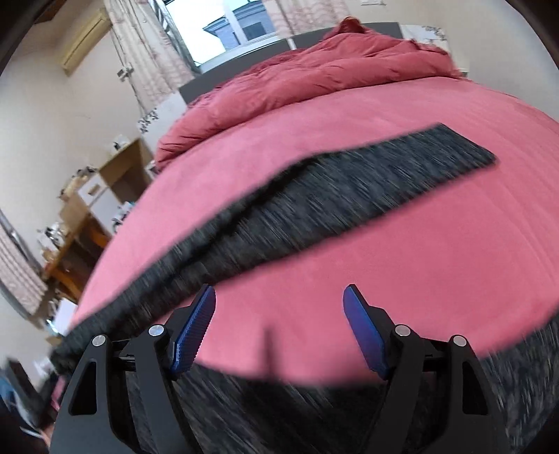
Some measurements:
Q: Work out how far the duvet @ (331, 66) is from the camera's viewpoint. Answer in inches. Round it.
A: Looks like 31 in.
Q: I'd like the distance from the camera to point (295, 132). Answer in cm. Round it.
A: Roughly 53 cm.
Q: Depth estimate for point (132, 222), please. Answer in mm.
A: Its depth is about 565 mm.
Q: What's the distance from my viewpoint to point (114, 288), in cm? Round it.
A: Maybe 33 cm.
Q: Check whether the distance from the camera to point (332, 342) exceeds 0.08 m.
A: Yes
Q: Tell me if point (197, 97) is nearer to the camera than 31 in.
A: No
